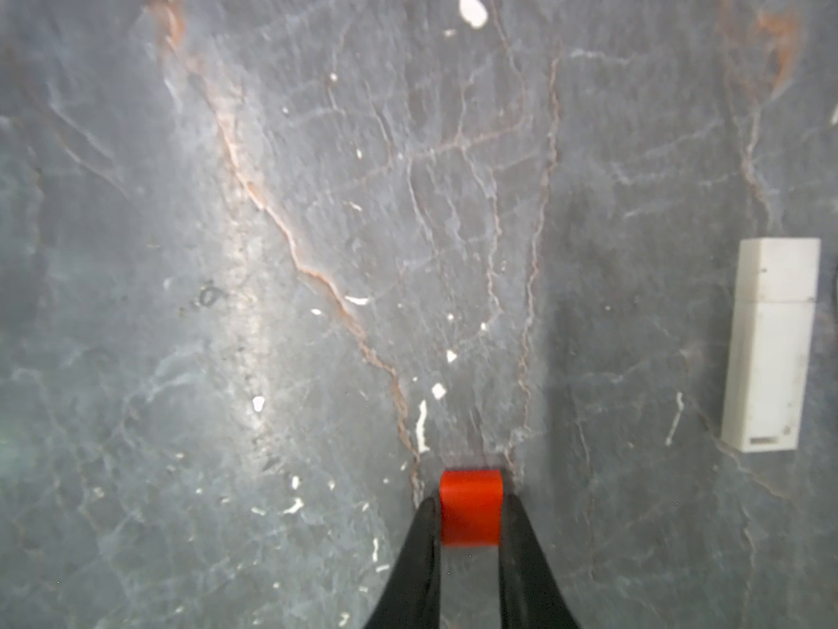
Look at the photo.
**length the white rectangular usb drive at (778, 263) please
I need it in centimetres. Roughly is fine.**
6

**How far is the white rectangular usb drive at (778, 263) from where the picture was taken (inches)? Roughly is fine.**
4

